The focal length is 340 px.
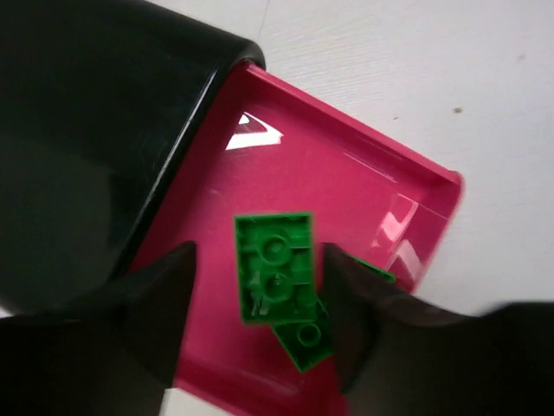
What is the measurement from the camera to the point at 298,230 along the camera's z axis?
0.14 m

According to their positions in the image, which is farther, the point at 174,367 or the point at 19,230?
the point at 19,230

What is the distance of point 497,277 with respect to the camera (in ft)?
0.96

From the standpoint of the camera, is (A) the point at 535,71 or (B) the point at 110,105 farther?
(A) the point at 535,71

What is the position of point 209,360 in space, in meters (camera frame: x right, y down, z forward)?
(-0.036, 0.088, 0.198)

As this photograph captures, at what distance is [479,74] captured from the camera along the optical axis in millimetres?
313

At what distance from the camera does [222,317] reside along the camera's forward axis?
7.98 inches

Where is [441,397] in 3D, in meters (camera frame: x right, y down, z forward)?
(0.025, 0.027, 0.049)

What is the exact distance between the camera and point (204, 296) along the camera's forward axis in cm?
20.3

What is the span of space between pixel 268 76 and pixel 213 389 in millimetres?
171

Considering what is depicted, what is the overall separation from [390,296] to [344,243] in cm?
11.8

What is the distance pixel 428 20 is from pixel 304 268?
31.1 cm

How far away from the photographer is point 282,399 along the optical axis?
0.20m

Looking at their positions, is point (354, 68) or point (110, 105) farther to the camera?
point (354, 68)

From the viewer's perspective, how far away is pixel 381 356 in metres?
0.07

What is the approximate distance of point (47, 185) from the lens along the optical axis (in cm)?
17.0

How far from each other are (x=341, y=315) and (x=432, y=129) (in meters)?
0.27

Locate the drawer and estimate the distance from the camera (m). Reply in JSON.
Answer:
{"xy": [346, 182], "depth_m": 0.203}

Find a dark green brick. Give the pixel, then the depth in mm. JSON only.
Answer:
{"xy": [273, 263], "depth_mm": 140}
